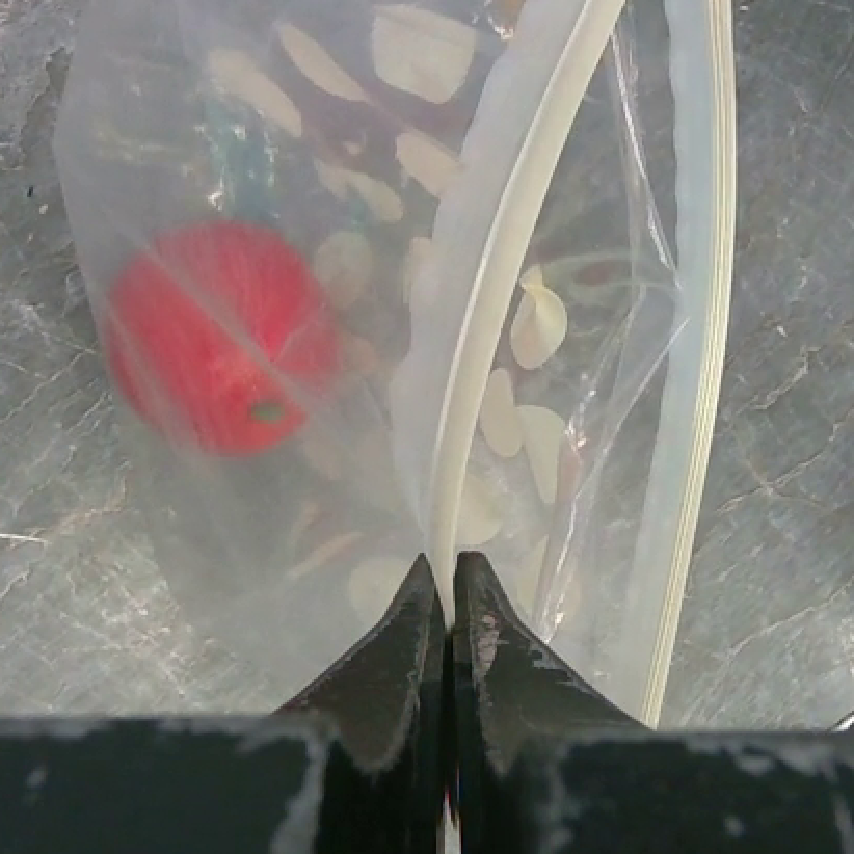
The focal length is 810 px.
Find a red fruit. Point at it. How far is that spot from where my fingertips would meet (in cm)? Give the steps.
Where the fingertips would meet: at (450, 564), depth ≈ 14.9 cm
Red fruit: at (217, 321), depth ≈ 31.5 cm
Forward = object depth − fingertip depth = 31.5 − 14.9 = 16.6 cm
Right of the fingertips ≈ -9.4 cm
Down from the fingertips ≈ -7.3 cm
Distance = √(forward² + right² + down²) = √(16.6² + (-9.4)² + (-7.3)²) = 20.4 cm
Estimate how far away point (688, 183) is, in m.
0.374
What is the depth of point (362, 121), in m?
0.329
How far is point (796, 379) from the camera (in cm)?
40.5
